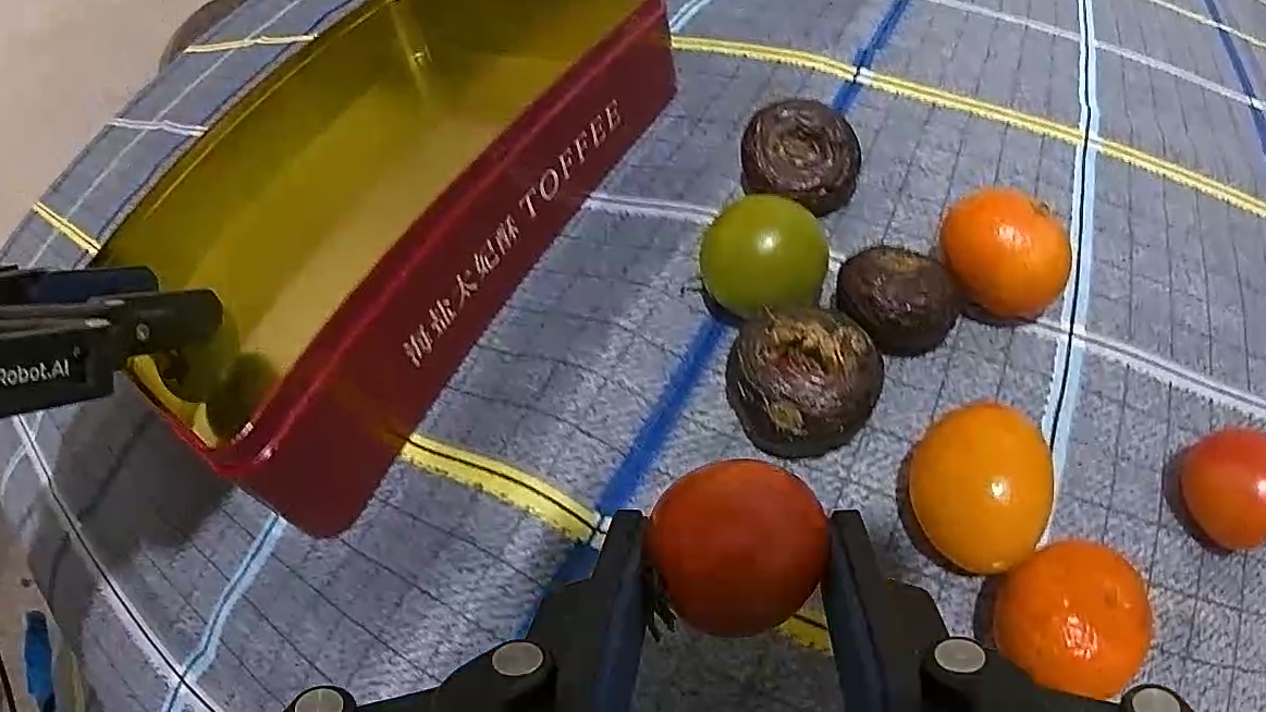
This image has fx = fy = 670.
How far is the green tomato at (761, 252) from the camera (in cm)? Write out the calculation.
Actual span ≈ 3.5 cm
Edge pixels: (700, 264), (825, 241)
Span in pixels = √((825 - 700)² + (264 - 241)²) = 127 px
Depth = focal length × actual span / span in pixels = 670 × 3.5 / 127 = 18.5 cm
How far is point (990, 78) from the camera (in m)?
0.272
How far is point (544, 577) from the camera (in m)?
0.156
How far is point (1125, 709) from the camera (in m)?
0.063
